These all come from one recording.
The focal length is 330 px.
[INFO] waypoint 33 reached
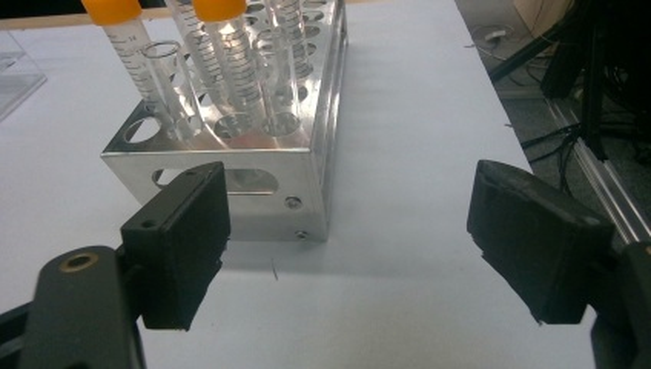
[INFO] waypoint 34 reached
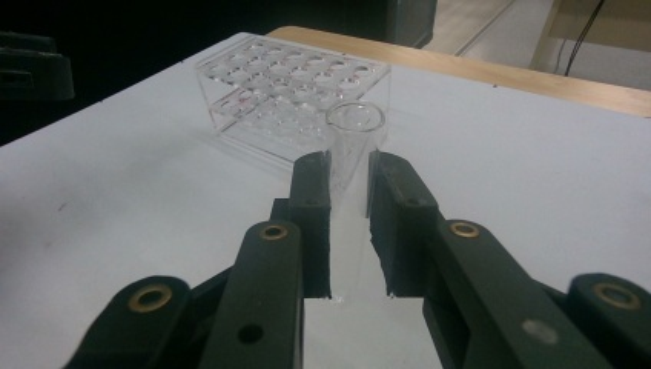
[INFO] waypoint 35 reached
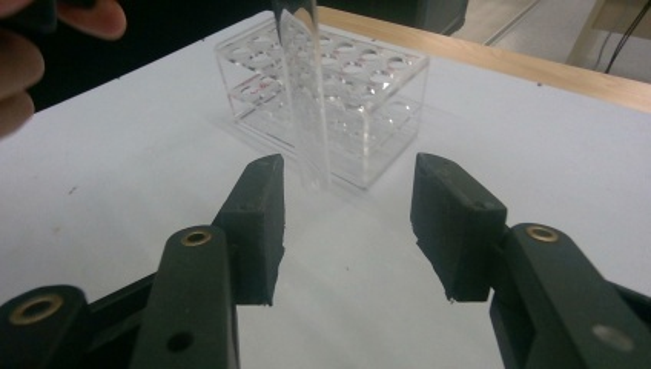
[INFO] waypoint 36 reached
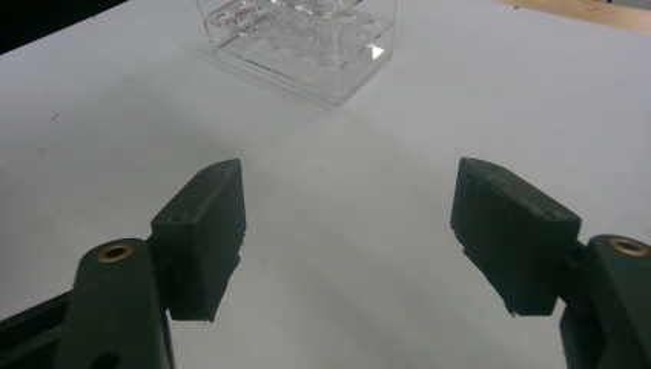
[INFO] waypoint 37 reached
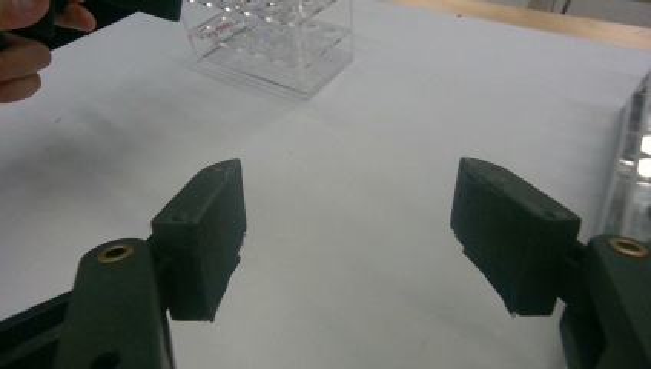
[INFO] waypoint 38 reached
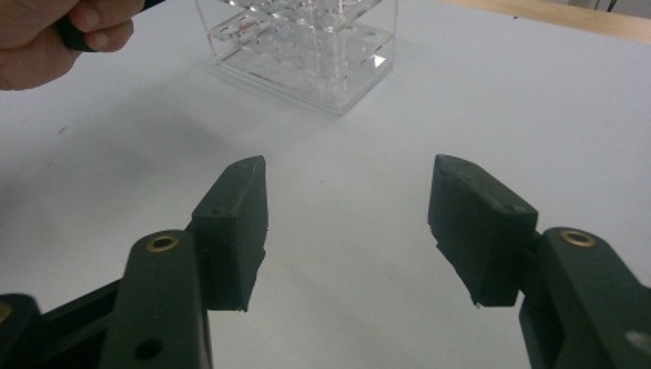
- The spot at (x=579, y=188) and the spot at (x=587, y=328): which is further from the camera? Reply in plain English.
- The spot at (x=579, y=188) is further away.
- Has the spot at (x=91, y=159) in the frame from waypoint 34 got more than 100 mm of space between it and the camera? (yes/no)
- yes
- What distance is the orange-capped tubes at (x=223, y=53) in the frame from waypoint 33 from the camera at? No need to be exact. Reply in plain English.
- Approximately 148 mm.
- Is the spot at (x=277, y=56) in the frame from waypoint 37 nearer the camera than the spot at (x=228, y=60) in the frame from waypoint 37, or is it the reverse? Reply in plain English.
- The spot at (x=277, y=56) in the frame from waypoint 37, by the look of it.
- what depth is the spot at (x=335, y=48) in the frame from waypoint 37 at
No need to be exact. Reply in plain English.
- 349 mm from the camera.
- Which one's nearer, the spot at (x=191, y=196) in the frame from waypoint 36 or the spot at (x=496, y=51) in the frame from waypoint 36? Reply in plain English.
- The spot at (x=191, y=196) in the frame from waypoint 36, by the look of it.
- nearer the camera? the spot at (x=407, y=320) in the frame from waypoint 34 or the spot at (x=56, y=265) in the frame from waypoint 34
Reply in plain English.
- Closer: the spot at (x=407, y=320) in the frame from waypoint 34
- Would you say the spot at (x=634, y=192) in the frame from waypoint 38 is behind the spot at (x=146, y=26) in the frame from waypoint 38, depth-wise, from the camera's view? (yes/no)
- no
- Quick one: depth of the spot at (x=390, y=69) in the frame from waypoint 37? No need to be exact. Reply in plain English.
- 329 mm from the camera.
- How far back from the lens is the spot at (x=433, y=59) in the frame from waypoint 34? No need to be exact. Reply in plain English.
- It's roughly 474 mm from the lens.
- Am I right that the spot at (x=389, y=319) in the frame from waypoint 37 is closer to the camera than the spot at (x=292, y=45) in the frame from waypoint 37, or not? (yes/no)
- yes
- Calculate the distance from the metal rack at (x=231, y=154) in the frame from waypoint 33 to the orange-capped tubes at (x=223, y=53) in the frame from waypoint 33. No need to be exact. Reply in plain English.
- Looks like 45 mm.
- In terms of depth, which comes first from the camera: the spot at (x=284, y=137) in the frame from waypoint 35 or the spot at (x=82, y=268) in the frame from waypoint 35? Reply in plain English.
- Should be the spot at (x=82, y=268) in the frame from waypoint 35.
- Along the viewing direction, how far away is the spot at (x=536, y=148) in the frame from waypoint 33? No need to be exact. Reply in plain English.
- About 1189 mm from the camera.
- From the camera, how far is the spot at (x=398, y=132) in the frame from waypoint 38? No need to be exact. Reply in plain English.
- I'd estimate 248 mm.
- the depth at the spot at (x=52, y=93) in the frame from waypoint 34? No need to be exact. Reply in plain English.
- It's roughly 186 mm from the lens.
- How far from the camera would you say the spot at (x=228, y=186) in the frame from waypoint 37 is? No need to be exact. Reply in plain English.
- I'd say 86 mm.
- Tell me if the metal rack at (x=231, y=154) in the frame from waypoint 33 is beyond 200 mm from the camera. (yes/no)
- no
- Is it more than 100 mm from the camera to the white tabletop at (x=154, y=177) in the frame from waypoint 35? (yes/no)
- yes
